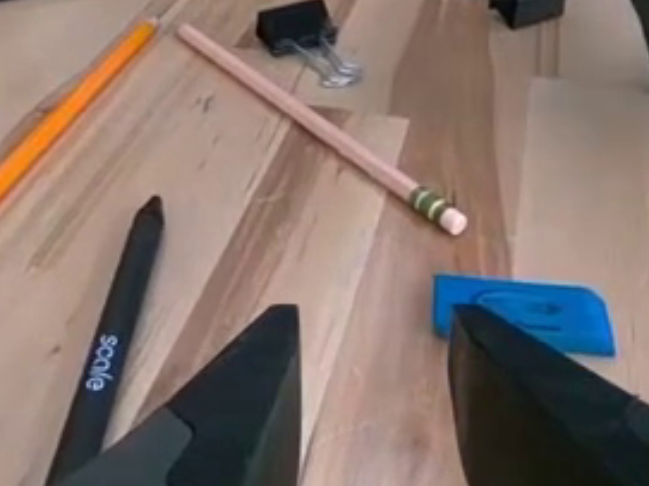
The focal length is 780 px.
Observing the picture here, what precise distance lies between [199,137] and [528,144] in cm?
12.2

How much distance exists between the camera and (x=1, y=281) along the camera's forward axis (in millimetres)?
231

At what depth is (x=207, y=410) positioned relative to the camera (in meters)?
0.074

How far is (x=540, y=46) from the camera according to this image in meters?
0.347

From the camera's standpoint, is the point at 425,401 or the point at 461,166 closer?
the point at 425,401

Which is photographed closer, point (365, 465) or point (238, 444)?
point (238, 444)

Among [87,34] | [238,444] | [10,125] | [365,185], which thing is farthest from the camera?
[87,34]

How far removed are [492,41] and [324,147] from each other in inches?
4.51

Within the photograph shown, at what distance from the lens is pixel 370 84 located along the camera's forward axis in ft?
1.050

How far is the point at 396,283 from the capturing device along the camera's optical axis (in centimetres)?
23.2

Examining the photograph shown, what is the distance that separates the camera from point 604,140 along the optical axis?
0.955 feet

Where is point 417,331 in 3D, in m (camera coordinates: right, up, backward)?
(0.026, -0.024, -0.218)

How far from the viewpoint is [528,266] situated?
23.8cm

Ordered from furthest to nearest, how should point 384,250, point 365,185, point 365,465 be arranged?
point 365,185, point 384,250, point 365,465

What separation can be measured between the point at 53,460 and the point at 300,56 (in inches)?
8.32

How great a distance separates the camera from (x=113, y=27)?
1.179ft

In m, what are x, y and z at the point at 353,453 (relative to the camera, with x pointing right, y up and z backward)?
(0.007, -0.050, -0.188)

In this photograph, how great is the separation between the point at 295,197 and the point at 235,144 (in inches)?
1.54

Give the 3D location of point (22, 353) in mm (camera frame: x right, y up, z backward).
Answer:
(-81, -29, -211)

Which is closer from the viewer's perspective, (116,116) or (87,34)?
(116,116)

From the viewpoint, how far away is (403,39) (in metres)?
0.352

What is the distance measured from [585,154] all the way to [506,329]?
0.204 metres

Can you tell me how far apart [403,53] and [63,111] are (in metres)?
0.147
